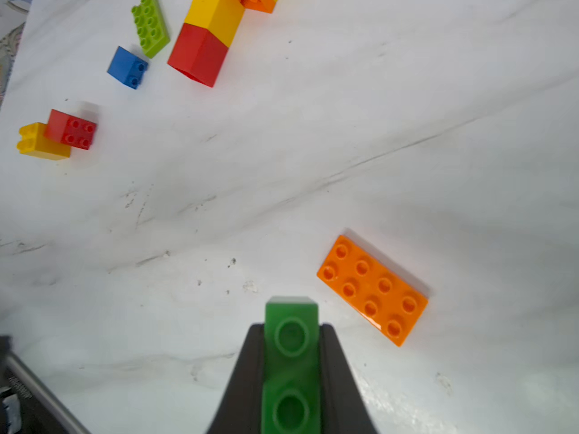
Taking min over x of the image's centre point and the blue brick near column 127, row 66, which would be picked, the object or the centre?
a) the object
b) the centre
a
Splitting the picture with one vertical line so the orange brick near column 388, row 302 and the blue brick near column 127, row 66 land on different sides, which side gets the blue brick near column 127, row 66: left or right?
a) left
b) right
a
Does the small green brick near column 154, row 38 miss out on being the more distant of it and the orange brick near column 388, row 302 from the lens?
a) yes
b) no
b
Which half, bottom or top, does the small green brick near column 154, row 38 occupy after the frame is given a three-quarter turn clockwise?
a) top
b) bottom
b
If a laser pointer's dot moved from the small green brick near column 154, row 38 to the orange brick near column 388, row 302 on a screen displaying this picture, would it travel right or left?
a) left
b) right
b
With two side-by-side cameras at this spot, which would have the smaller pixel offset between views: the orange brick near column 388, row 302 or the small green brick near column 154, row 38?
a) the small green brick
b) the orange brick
a
